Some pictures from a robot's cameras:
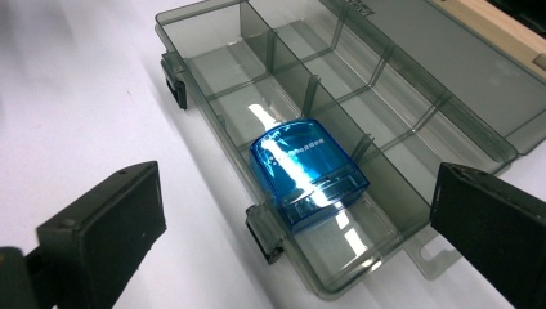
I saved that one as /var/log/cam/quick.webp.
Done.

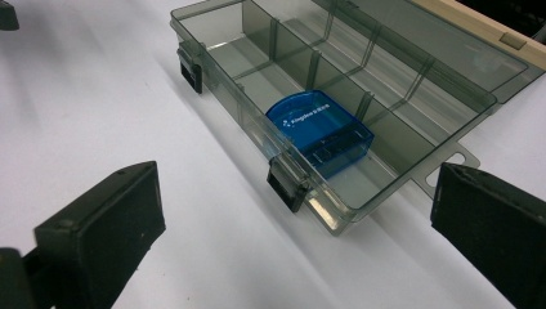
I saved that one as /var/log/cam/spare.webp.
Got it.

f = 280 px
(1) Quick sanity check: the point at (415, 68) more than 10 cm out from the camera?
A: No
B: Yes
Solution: B
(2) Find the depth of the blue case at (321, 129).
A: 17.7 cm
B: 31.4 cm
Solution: A
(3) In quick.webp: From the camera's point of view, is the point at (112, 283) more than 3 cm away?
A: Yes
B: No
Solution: A
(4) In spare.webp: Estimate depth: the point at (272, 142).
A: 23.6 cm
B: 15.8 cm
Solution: B
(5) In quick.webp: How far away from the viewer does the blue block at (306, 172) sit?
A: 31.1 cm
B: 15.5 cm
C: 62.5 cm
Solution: B
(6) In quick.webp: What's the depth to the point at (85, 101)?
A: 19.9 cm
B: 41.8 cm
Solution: A
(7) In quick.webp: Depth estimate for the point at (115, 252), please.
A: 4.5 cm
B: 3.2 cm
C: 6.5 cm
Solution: C
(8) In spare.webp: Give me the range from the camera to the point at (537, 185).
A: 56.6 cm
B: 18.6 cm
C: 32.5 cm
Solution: B
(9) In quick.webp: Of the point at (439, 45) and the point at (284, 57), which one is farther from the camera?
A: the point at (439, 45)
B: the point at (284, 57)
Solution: A
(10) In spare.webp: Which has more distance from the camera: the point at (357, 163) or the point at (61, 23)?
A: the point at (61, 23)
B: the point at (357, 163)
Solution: A
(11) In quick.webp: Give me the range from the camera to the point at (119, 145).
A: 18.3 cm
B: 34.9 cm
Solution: A
